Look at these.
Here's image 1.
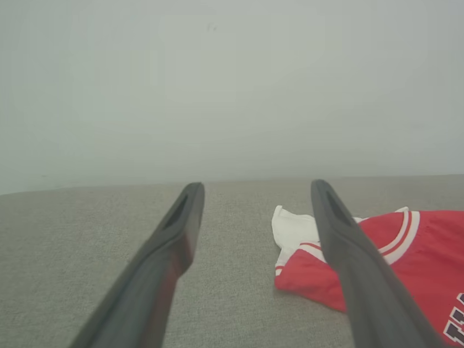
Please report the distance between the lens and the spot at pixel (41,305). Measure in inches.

10.2 inches, roughly.

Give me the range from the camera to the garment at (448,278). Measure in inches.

The camera is 9.2 inches from the garment at (448,278).

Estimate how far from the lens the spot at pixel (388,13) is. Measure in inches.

Roughly 21.1 inches.

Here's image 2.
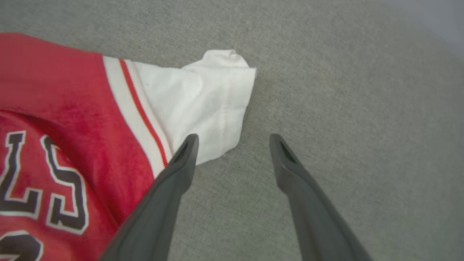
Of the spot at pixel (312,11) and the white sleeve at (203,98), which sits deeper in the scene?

My answer is the spot at pixel (312,11).

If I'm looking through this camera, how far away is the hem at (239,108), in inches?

Depth: 5.0 inches.

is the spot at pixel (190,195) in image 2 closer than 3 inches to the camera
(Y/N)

N

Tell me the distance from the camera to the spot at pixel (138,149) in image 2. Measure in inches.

Around 4.7 inches.

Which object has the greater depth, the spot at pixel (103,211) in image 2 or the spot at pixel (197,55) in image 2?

That's the spot at pixel (197,55) in image 2.

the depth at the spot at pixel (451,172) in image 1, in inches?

Somewhere near 28.9 inches.

